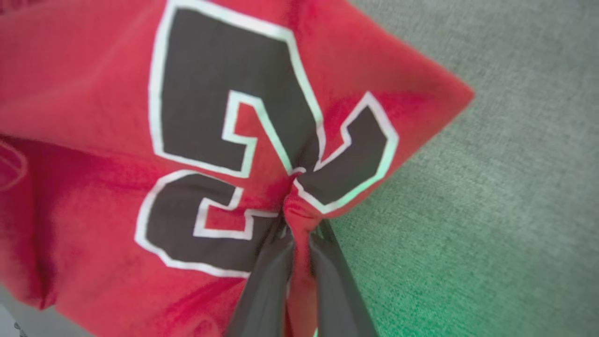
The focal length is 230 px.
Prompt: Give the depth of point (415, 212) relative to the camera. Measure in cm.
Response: I'd estimate 8.4cm.

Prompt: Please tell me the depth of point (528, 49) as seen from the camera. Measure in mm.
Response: Depth: 82mm.

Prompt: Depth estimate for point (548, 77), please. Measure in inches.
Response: Somewhere near 3.1in.

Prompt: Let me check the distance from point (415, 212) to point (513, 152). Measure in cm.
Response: Looks like 4.1cm.

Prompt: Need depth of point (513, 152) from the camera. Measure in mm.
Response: Roughly 80mm.

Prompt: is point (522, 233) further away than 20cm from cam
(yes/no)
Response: no

